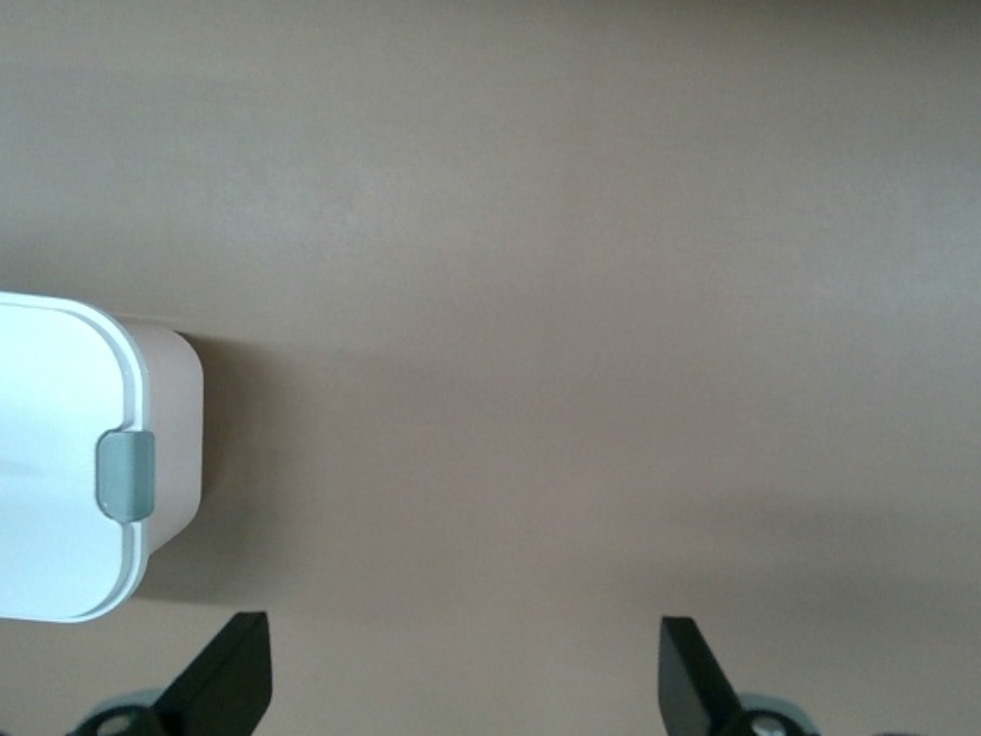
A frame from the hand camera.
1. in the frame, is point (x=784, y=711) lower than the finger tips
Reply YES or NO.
YES.
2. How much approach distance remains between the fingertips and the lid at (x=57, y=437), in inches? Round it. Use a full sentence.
In the pointing direction, the distance still to close between the jaws and the lid at (x=57, y=437) is 12 inches.
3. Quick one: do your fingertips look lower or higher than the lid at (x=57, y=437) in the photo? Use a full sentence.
The fingertips are lower in the photo.
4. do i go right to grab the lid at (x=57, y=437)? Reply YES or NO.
NO.
